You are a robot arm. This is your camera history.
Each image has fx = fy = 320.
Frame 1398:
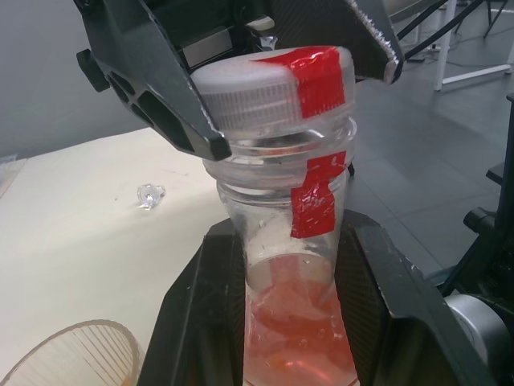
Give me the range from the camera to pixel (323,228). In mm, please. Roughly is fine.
72
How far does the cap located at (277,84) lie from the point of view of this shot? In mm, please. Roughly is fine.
58
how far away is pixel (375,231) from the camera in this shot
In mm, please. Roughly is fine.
72
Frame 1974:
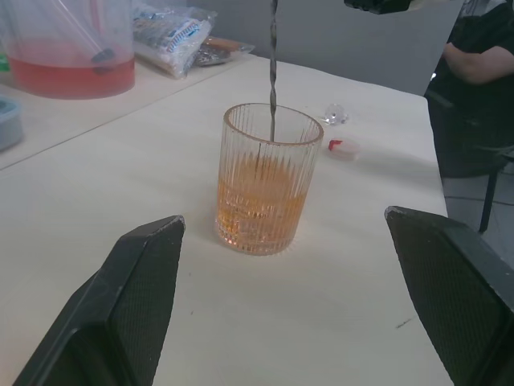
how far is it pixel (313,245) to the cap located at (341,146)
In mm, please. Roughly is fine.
196
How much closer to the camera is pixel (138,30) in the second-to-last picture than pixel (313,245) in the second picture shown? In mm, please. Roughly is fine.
190
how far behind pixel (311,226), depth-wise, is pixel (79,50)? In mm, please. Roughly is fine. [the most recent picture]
114
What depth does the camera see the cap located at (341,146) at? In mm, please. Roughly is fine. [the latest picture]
414
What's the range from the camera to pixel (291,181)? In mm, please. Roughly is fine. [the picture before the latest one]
65
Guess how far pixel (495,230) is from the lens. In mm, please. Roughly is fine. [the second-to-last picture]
528
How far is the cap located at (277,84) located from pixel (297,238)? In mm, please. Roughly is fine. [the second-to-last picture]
34
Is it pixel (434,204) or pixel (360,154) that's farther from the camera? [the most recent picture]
pixel (360,154)
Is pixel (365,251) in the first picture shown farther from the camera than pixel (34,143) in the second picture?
no
